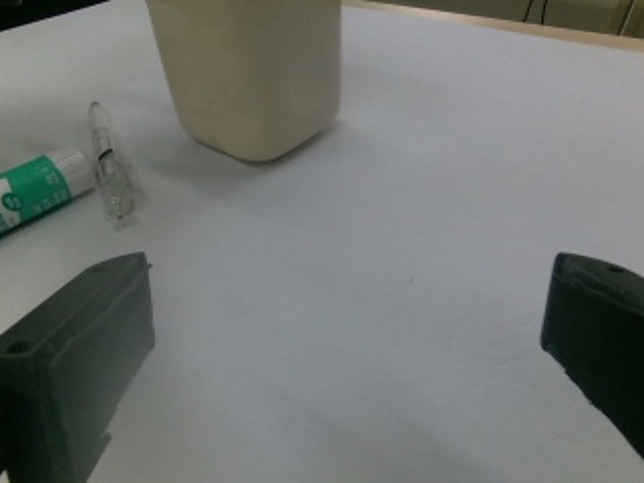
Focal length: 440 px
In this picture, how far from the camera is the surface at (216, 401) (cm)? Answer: It's about 14.1 centimeters away.
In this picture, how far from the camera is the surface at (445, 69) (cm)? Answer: It's about 33.2 centimeters away.
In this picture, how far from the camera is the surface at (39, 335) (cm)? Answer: It's about 5.9 centimeters away.
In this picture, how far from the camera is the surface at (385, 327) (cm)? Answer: It's about 16.1 centimeters away.
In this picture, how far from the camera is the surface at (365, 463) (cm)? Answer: It's about 12.6 centimeters away.
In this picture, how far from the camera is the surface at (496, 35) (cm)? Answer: It's about 38.0 centimeters away.
